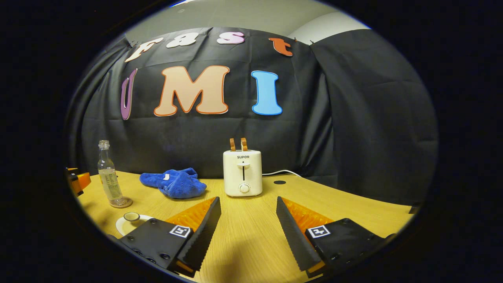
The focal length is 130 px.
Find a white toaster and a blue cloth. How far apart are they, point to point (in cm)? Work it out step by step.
White toaster: at (241, 161), depth: about 38.8 cm
Blue cloth: at (182, 186), depth: about 34.3 cm
Offset across the image: about 21.3 cm
Depth offset = 38.8 - 34.3 = 4.5 cm
Straight-line distance = sqrt(offset across the image^2 + depth offset^2) = sqrt(21.3^2 + 4.5^2) = 21.8 cm
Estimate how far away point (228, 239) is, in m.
0.172
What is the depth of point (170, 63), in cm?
50.4
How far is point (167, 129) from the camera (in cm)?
54.7
